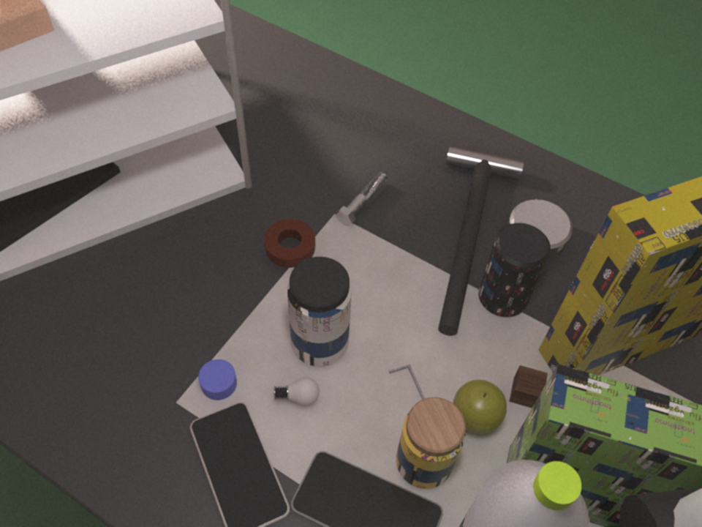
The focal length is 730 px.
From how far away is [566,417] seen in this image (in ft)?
2.119

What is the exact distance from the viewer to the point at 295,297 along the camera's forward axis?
2.593 ft

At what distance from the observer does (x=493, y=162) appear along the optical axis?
106.9 centimetres

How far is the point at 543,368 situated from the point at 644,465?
0.851 feet

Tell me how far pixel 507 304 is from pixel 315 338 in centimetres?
25.3

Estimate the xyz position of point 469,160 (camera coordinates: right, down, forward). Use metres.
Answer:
(0.173, -0.151, 1.074)

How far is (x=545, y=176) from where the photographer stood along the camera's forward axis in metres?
1.090

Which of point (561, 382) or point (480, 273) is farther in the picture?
point (480, 273)

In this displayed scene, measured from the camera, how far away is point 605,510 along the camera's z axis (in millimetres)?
764

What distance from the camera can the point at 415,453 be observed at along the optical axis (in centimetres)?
74.4

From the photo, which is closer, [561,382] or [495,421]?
[561,382]

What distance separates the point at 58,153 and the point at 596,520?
75.0cm

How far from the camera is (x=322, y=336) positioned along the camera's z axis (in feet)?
2.730

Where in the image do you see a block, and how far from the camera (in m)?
[527, 386], 0.858 m

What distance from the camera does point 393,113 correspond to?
1.155 m

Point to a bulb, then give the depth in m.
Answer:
[299,391], 0.849 m

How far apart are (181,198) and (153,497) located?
41.3cm

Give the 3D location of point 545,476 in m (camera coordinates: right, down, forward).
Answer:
(0.137, 0.150, 0.515)

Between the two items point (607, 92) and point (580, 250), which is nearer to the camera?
point (580, 250)
